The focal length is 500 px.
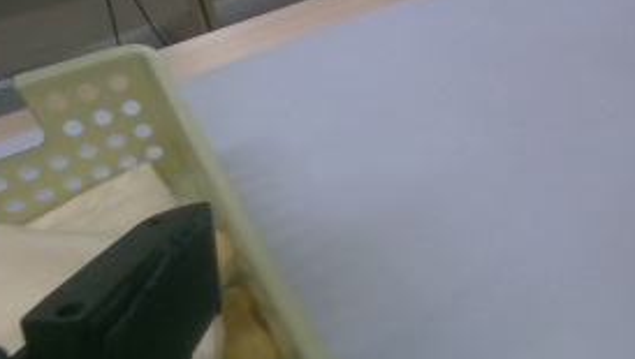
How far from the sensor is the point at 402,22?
0.423 meters

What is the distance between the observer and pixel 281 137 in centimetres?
34.0

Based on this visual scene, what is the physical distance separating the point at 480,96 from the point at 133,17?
1244 mm

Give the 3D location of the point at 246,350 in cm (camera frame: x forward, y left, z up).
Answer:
(21.3, 2.9, -7.1)

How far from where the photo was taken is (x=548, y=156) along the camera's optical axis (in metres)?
0.288

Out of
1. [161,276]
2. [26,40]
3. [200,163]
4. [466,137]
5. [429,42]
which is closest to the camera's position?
[161,276]

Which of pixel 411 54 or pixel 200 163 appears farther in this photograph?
pixel 411 54

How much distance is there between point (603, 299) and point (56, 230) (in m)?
0.262

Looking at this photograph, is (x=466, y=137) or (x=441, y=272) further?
(x=466, y=137)

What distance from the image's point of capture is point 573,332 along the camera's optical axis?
208 mm

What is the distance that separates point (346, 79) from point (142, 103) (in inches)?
5.85

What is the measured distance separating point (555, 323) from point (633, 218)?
82mm

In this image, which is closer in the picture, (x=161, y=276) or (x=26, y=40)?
(x=161, y=276)

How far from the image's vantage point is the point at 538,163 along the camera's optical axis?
11.23 inches

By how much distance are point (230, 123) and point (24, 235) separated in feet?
0.470

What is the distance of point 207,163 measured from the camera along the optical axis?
0.649ft

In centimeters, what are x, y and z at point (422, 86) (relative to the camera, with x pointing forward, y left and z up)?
(35.5, -7.6, 6.6)

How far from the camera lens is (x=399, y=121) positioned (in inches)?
13.10

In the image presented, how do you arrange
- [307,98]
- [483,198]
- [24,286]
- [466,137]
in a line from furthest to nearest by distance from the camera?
[307,98]
[466,137]
[483,198]
[24,286]

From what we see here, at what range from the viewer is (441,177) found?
0.951 ft

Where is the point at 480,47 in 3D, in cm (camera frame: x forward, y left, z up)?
(38.2, -12.8, 10.3)

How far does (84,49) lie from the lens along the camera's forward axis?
4.489 ft

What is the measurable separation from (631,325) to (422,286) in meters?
0.096
